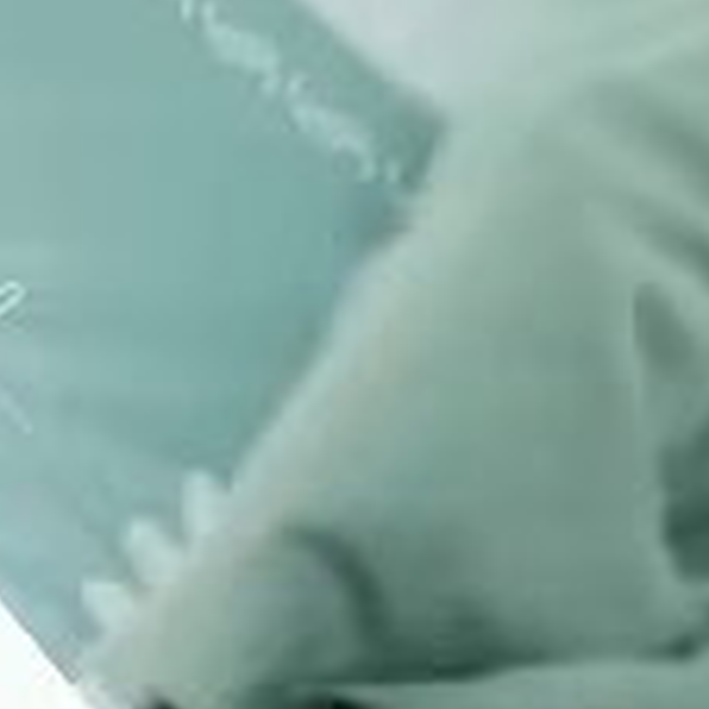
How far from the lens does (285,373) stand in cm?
35.5

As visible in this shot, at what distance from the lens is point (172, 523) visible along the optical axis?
364 millimetres

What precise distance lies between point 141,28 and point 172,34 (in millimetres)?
11

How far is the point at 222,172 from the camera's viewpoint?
0.37 meters

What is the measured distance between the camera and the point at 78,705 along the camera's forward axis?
37.3 cm

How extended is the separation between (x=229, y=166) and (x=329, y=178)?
0.03 m

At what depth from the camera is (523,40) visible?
0.34m

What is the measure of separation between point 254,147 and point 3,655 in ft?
0.50

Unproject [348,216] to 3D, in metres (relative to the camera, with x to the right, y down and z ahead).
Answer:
(-0.002, -0.033, 0.352)

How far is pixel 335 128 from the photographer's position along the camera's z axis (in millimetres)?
358

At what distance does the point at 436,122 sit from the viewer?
13.58 inches

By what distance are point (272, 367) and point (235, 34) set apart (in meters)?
0.09

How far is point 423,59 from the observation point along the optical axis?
349 mm

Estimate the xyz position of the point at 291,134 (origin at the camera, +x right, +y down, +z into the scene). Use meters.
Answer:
(-0.016, -0.055, 0.363)

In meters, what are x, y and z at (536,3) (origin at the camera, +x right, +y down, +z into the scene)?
(0.041, -0.079, 0.338)

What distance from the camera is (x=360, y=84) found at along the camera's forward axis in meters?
0.36
